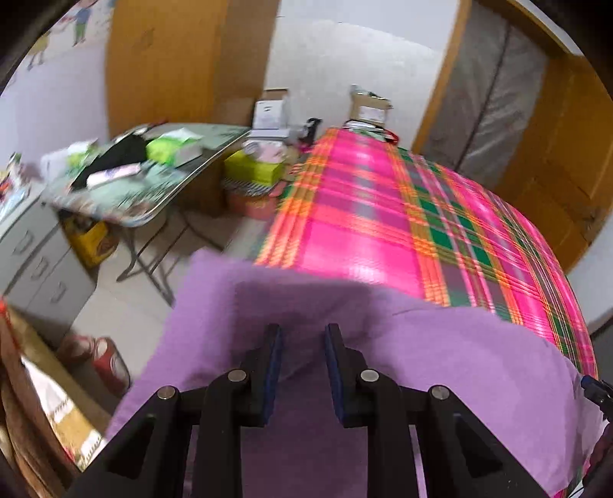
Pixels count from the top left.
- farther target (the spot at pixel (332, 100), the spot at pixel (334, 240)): the spot at pixel (332, 100)
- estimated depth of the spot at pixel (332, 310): 13.6 cm
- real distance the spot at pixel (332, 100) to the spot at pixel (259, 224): 85.3 cm
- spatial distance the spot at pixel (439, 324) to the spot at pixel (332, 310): 7.8 cm
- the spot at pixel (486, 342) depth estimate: 13.3 cm
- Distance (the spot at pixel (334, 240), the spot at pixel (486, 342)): 16.1 cm
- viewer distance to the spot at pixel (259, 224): 126.4 cm
